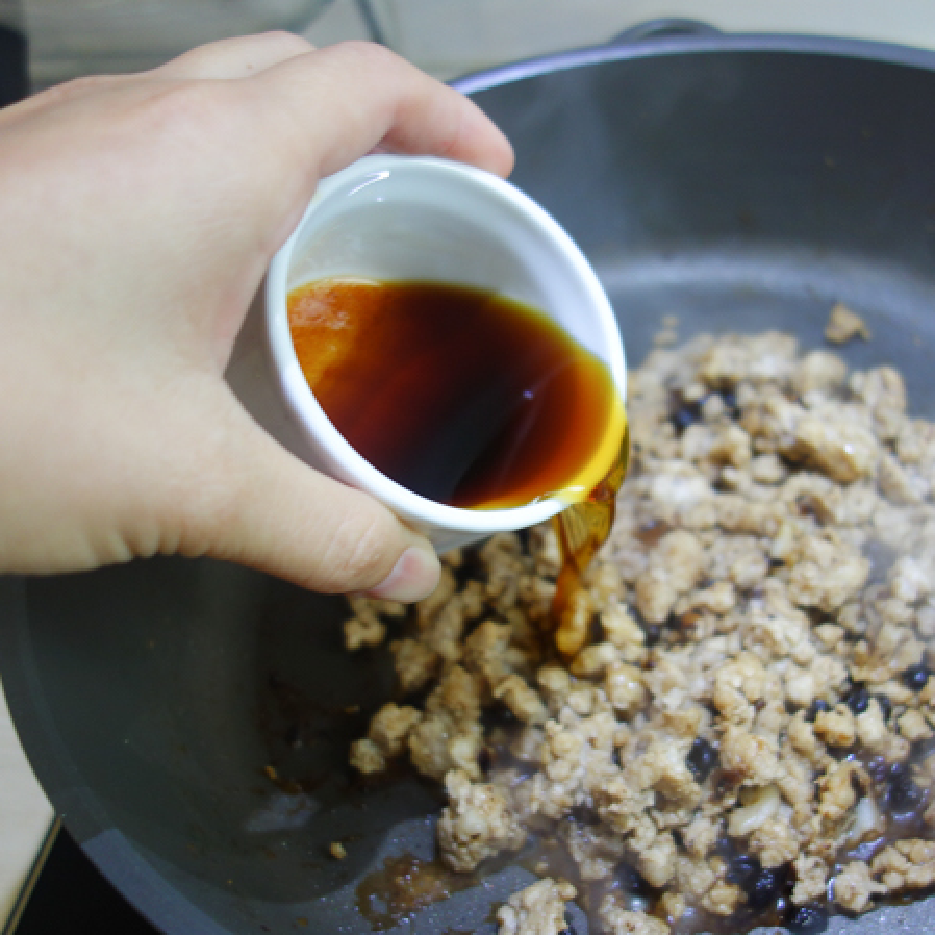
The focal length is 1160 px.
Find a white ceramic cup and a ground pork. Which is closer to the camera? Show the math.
White ceramic cup: at (448, 253), depth ≈ 21.4 cm
Ground pork: at (775, 665), depth ≈ 23.6 cm
Compare the depths: 21.4 < 23.6
Answer: white ceramic cup
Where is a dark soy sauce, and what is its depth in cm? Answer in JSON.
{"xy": [459, 392], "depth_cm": 21.3}
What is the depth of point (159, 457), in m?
0.154
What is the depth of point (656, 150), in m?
0.291
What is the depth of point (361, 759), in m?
0.231
